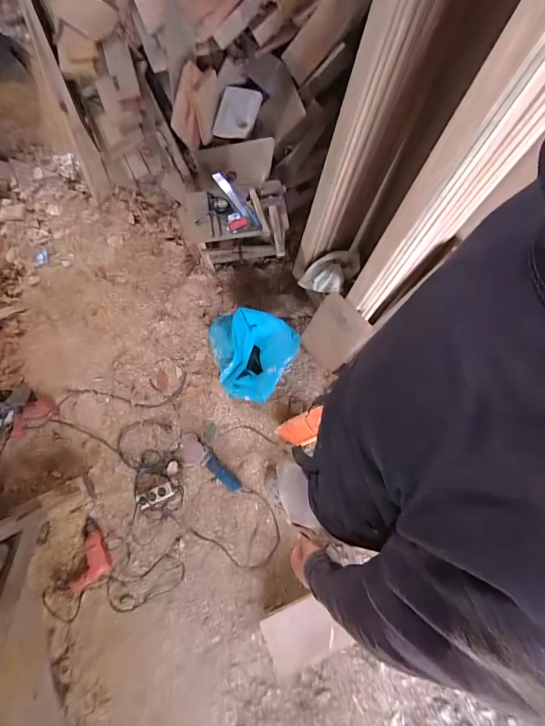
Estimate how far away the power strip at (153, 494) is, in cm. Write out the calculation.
Edge pixels: (137, 505), (174, 487)
True size ~ 18.9 cm
Apparent size = sqrt((174 - 137)**2 + (505 - 487)**2) = 41 px
Focal length ~ 330 px
Distance = focal length * true size / apparent size = 330 * 18.9 / 41 = 152.1 cm
